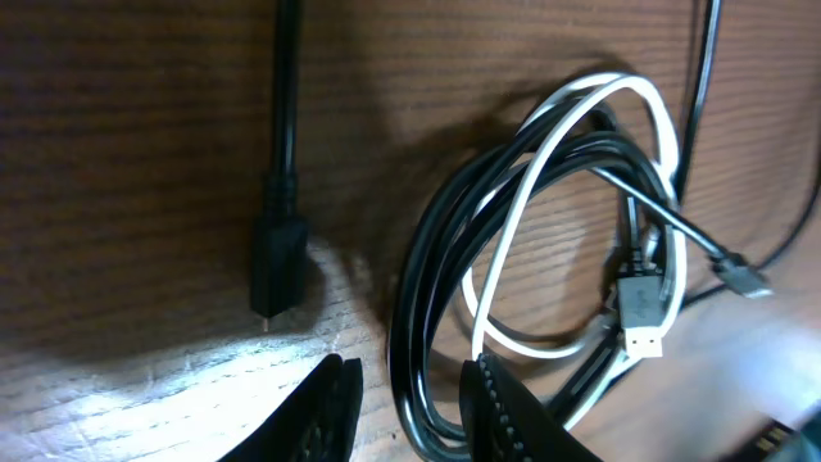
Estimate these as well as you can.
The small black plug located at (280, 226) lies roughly 4.5 cm from the fingertips.
